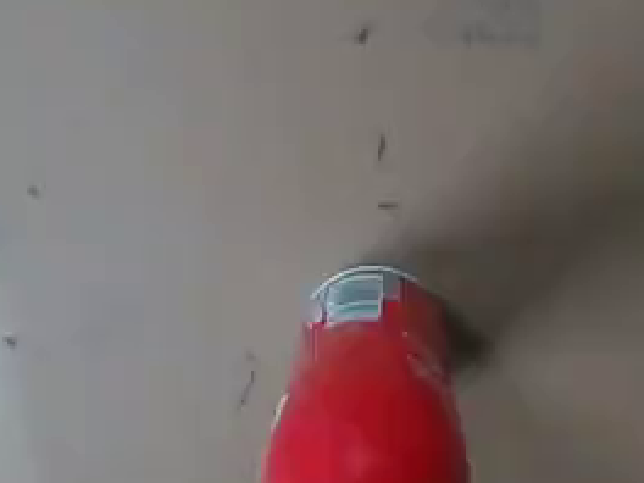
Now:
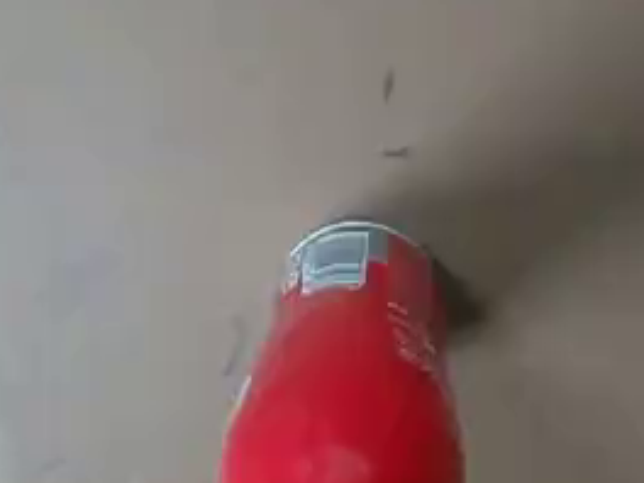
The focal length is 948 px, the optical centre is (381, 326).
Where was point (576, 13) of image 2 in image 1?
[548, 83]
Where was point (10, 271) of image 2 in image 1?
[51, 316]
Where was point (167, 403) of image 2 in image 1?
[189, 433]
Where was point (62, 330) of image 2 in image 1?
[96, 367]
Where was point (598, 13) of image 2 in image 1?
[567, 82]
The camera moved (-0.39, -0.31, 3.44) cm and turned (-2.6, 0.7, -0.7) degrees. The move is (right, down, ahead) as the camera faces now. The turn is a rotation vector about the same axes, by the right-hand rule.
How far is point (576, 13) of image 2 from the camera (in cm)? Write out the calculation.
Same point in image 1: (548, 83)
Lens distortion: small
Without the rotation = (548, 83) rotated by (2.6, -0.7, 0.7) degrees = (541, 39)
Disparity in x = 541 − 576 = -35 px
Pixels from centre = 541 − 381 = 160 px
Depth = (focal length × move right − pixels from centre × move ahead) ÷ disparity = (948 × (-0.39) − 160 × 3.44) ÷ (-35) = (-369.72 − 550.4) ÷ (-35) = -920.12 ÷ (-35) = 26.3 cm
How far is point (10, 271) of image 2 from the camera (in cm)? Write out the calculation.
Same point in image 1: (51, 316)
Lens distortion: small
Without the rotation = (51, 316) rotated by (2.6, -0.7, 0.7) degrees = (38, 269)
Disparity in x = 38 − 10 = 28 px
Pixels from centre = 38 − 381 = -343 px
Depth = (focal length × move right − pixels from centre × move ahead) ÷ disparity = (948 × (-0.39) − (-343) × 3.44) ÷ 28 = (-369.72 − (-1179.92)) ÷ 28 = 810.2 ÷ 28 = 28.9 cm
